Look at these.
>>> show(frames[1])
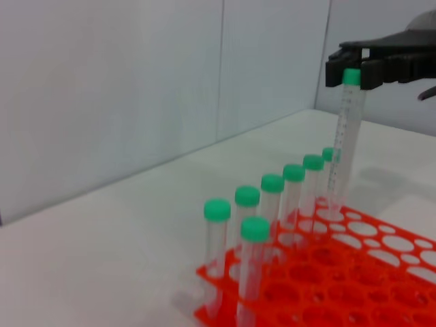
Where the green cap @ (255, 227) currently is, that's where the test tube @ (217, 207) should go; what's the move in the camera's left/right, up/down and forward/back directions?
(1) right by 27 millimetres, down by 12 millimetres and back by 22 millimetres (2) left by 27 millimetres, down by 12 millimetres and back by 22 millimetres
1
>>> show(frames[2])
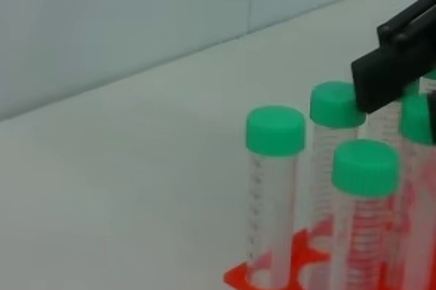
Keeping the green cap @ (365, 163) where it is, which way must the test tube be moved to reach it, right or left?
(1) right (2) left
1
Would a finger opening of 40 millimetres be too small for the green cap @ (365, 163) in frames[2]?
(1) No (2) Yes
1
